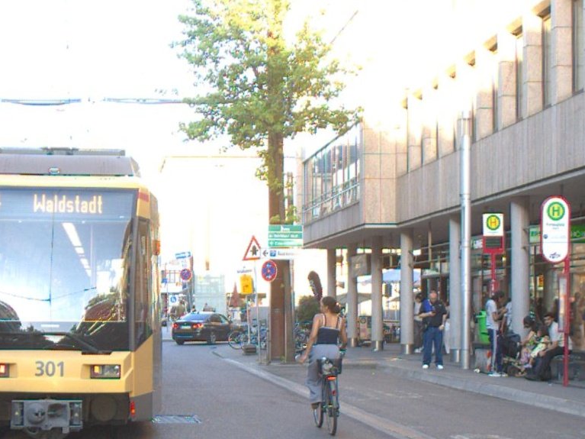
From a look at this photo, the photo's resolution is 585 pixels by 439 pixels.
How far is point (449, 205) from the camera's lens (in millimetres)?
33015

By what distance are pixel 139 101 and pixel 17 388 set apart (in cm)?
2717

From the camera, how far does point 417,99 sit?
3737cm

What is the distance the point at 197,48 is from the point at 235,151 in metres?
3.12

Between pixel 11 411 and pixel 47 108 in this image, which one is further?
pixel 47 108

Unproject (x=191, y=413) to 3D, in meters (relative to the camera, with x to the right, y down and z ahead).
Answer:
(-1.55, 2.82, 18.66)

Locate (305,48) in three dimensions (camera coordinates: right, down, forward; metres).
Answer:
(0.36, -4.85, 37.39)

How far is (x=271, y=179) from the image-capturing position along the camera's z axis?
3682 cm

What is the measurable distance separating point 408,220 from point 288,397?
52.5 ft

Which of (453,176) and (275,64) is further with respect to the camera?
(275,64)

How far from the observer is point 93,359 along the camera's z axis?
1282cm

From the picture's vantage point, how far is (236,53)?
1424 inches

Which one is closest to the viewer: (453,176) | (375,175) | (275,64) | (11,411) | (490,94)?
(11,411)

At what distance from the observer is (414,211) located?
36541mm

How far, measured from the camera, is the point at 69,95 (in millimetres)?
36844

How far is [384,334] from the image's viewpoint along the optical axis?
176 ft

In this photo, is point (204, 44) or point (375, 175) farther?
point (375, 175)

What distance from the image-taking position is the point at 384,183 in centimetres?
3901

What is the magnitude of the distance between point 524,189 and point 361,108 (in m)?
9.39

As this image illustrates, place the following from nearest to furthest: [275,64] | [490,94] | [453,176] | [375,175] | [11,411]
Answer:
[11,411], [490,94], [453,176], [275,64], [375,175]

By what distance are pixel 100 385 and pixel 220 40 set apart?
79.2 ft

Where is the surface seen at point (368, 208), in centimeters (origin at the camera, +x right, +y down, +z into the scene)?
(233, -31, 3888)

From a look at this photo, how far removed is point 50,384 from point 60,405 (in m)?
0.36
